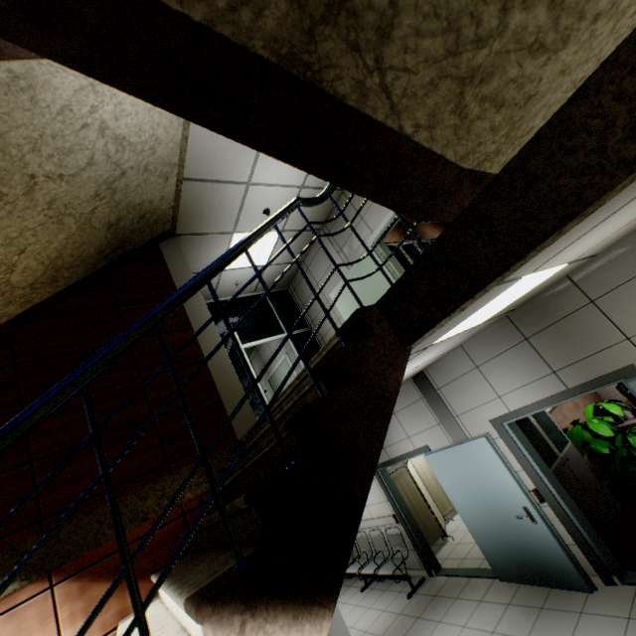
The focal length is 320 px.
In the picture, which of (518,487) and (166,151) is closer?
(166,151)

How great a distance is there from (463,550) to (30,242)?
8.50 m

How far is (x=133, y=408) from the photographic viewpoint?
3395 mm

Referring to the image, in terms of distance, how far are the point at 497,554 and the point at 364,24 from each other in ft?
21.4

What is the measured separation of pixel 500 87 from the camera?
0.86 m

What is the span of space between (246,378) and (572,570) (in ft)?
17.1

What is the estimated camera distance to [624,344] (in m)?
3.36

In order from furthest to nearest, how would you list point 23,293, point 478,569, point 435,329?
point 478,569
point 23,293
point 435,329

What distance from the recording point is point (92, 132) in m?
2.71

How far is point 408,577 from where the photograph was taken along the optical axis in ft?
19.8

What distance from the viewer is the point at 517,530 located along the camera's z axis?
4.49m

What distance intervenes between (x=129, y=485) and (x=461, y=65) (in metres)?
3.82

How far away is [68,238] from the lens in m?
3.18

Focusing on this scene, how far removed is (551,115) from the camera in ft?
3.36

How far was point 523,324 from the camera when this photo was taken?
4.08 m

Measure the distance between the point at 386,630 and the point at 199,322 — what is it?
6.01 meters

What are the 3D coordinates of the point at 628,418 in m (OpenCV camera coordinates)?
(5.54, 1.80, 5.67)

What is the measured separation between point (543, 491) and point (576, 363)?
188cm

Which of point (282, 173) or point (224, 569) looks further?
point (282, 173)

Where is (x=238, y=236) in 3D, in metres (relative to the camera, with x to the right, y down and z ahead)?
(-1.41, -1.47, 5.68)

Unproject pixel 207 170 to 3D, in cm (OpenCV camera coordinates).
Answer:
(-150, -200, 431)

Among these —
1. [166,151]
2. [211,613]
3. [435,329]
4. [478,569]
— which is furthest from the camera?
[478,569]

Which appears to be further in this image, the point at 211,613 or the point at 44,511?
the point at 44,511
